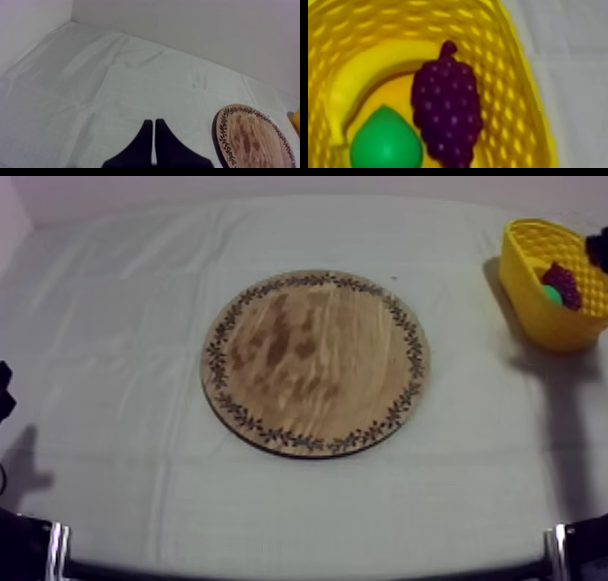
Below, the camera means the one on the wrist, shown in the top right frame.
depth from camera for the banana at column 360, row 87
(Unit: millimeters) Leave out the unit. 310
Compared with the spot at pixel column 591, row 110, is the spot at pixel column 326, row 92 closer to the camera? Write 1 for yes and 0 for no. 1
From this vantage point, how far off is the spot at pixel column 476, row 38 (millimeters)? Leave out the unit. 337
